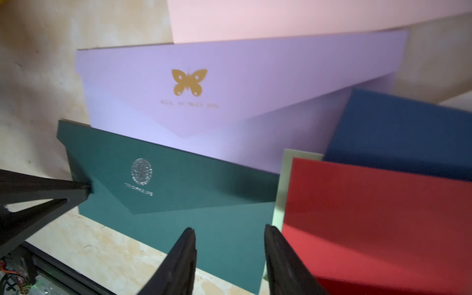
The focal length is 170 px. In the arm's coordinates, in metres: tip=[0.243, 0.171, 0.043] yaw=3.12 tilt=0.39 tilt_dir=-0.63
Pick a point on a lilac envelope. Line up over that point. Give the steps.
Lilac envelope: pixel (263, 102)
Spot straight below the gripper: (245, 202)
Offset right in the picture ≈ 0.010 m
Offset up in the picture ≈ 0.069 m
Picture right, in the arm's axes = (cos(yaw), sin(yaw)) = (cos(3.12), sin(3.12)) = (-1.000, 0.022)
Picture up, in the arm's axes = (-sin(yaw), cos(yaw)) = (-0.022, -1.000)
Move = offset right · picture right + offset up · picture up = 0.010 · (-1.000, 0.022) + 0.069 · (-0.022, -1.000) = (-0.012, -0.069) m
New position = tip + move = (0.243, 0.171) + (-0.012, -0.069) = (0.231, 0.102) m
Distance to move = √((-0.012)² + (-0.069)²) = 0.070 m
Lined up to begin with (within 0.02 m)? 0.070 ≥ 0.02, so no
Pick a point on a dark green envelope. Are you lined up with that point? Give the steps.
Dark green envelope: pixel (213, 196)
Spot straight below the gripper: (245, 202)
Offset right in the picture ≈ -0.026 m
Offset up in the picture ≈ 0.000 m
Picture right, in the arm's axes = (cos(yaw), sin(yaw)) = (cos(3.12), sin(3.12)) = (-1.000, 0.022)
Picture up, in the arm's axes = (-sin(yaw), cos(yaw)) = (-0.022, -1.000)
Move = offset right · picture right + offset up · picture up = -0.026 · (-1.000, 0.022) + 0.000 · (-0.022, -1.000) = (0.026, -0.001) m
New position = tip + move = (0.243, 0.171) + (0.026, -0.001) = (0.269, 0.170) m
Distance to move = √(0.026² + (-0.001)²) = 0.026 m
Lined up (within 0.02 m)? 0.026 ≥ 0.02, so no
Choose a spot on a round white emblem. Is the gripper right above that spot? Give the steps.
Round white emblem: pixel (141, 169)
Spot straight below the gripper: (245, 202)
Offset right in the picture ≈ -0.098 m
Offset up in the picture ≈ 0.012 m
Picture right, in the arm's axes = (cos(yaw), sin(yaw)) = (cos(3.12), sin(3.12)) = (-1.000, 0.022)
Picture up, in the arm's axes = (-sin(yaw), cos(yaw)) = (-0.022, -1.000)
Move = offset right · picture right + offset up · picture up = -0.098 · (-1.000, 0.022) + 0.012 · (-0.022, -1.000) = (0.098, -0.014) m
New position = tip + move = (0.243, 0.171) + (0.098, -0.014) = (0.341, 0.157) m
Distance to move = √(0.098² + (-0.014)²) = 0.099 m
Lined up (within 0.02 m)? 0.099 ≥ 0.02, so no
